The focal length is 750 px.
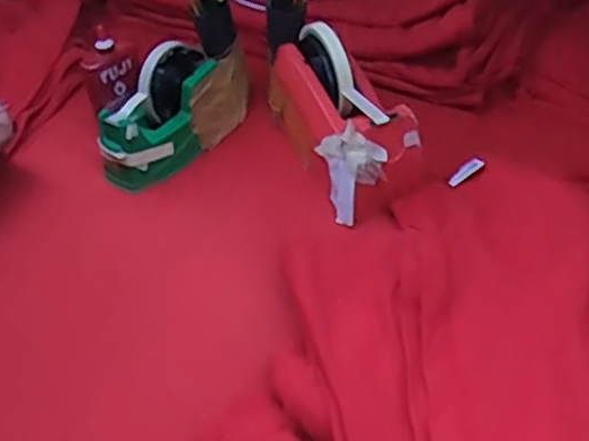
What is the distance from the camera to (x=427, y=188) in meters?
0.665

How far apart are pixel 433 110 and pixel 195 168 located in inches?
9.79

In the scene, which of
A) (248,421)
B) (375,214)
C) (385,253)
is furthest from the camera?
(375,214)

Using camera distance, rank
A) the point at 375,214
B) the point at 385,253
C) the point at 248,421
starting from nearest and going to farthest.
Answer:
the point at 248,421 < the point at 385,253 < the point at 375,214

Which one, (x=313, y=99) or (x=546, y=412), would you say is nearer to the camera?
(x=546, y=412)

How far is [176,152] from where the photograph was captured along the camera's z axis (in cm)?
73.4

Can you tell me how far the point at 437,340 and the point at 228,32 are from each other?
1.326 ft

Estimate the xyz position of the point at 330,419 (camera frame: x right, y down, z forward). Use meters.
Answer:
(0.022, 0.122, 0.464)

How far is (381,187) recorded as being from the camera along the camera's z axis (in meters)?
0.654

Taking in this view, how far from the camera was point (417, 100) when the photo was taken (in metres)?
0.783

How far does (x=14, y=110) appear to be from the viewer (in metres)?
0.807

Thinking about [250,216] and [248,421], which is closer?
[248,421]

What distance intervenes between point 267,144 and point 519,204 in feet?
0.920

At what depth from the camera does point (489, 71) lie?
74.8cm

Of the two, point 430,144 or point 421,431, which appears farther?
point 430,144

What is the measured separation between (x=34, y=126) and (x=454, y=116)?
1.459ft

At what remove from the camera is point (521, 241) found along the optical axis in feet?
1.802

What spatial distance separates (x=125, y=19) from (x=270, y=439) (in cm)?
65.0

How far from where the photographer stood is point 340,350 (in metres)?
0.504

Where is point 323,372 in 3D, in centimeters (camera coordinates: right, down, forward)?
(1.9, 10.0, 49.2)

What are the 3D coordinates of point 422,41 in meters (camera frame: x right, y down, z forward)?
(0.130, -0.183, 0.766)

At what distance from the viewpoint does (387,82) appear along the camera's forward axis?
78.6cm

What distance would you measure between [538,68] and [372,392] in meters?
0.429
